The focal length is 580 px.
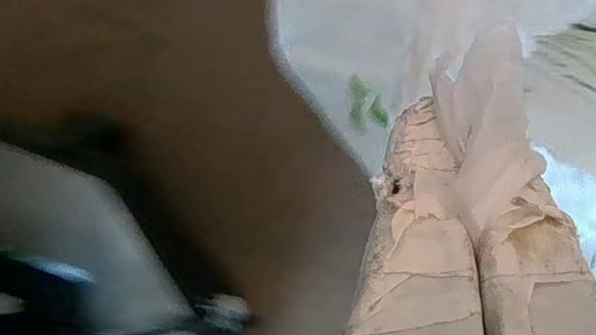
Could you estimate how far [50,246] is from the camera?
613 mm

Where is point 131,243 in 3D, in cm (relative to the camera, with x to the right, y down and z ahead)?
(-15.4, 7.2, 59.9)

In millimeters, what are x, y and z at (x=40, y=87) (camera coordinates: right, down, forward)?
(-337, -108, 852)

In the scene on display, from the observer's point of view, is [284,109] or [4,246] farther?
[284,109]

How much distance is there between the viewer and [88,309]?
624mm

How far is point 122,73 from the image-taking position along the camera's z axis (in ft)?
2.715

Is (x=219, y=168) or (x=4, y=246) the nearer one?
(x=4, y=246)

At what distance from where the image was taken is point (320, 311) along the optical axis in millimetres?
828

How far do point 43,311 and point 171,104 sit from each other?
0.302 m

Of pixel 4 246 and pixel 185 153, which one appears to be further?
pixel 185 153

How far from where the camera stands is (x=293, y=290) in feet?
2.732

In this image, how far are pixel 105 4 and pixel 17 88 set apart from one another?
165 millimetres

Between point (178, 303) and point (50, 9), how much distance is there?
0.462 meters

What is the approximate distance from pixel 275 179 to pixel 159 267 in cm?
24.2

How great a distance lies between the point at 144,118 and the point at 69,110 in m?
0.104

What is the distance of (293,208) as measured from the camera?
81.1 cm

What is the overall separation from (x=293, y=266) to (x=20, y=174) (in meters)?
0.367

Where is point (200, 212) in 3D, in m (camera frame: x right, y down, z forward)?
(-0.127, 0.061, 0.838)

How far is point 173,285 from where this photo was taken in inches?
23.93

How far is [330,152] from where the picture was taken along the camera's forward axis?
2.598 ft

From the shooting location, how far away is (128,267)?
605 mm
